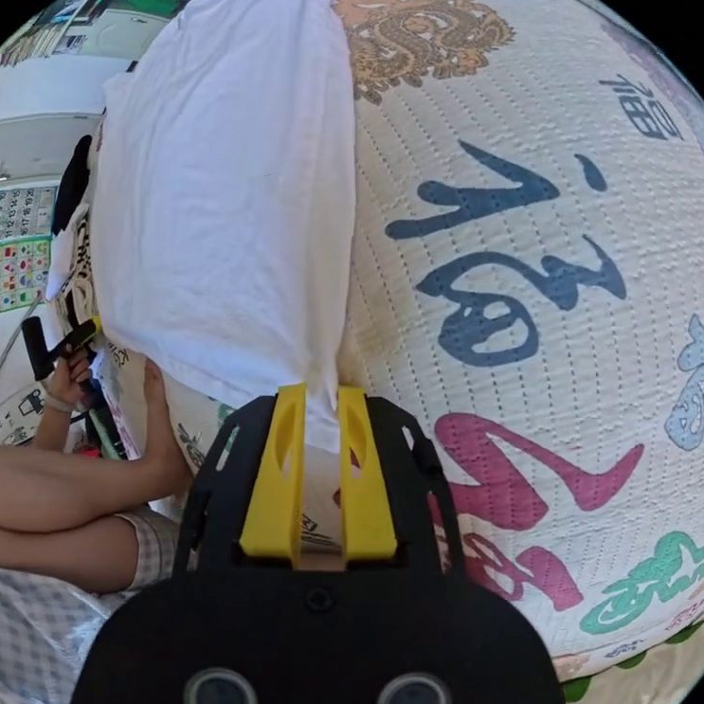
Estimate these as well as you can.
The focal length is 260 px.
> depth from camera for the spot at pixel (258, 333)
19 cm
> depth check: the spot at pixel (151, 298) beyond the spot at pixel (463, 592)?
yes
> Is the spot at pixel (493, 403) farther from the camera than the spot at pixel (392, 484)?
yes
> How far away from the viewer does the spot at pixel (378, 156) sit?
13 cm
